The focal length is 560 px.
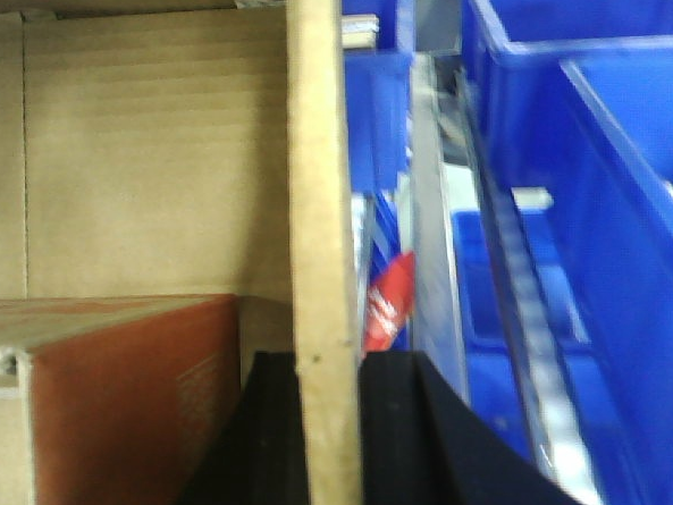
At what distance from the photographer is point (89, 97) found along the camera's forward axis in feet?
0.872

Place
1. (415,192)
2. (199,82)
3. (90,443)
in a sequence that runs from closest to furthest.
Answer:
(90,443) < (199,82) < (415,192)

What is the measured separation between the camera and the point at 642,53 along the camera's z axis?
546 mm

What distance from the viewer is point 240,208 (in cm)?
26.3

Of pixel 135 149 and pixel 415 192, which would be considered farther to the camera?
pixel 415 192

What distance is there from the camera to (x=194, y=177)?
10.34 inches

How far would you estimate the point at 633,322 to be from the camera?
16.26 inches

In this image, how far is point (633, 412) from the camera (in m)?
0.412

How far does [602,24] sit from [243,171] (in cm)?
87.4

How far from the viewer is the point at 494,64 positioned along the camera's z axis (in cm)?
59.8

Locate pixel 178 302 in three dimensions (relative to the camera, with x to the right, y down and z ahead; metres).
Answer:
(-0.054, 0.017, 0.195)

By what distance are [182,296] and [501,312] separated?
0.388 m

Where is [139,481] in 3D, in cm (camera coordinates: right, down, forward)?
(-5.4, 6.3, 15.7)

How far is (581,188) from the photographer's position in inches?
20.38

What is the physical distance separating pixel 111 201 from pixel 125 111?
0.043m

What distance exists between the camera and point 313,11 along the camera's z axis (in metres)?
0.085

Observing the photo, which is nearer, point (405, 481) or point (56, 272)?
point (405, 481)

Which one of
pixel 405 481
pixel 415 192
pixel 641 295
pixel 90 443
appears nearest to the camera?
pixel 405 481

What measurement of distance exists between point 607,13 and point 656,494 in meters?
0.798

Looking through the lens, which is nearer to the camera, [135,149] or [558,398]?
[135,149]

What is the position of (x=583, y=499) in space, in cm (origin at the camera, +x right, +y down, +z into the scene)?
(16.1, 16.1, 37.3)

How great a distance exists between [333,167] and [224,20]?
0.213 metres

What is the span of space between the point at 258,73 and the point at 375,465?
0.219 m
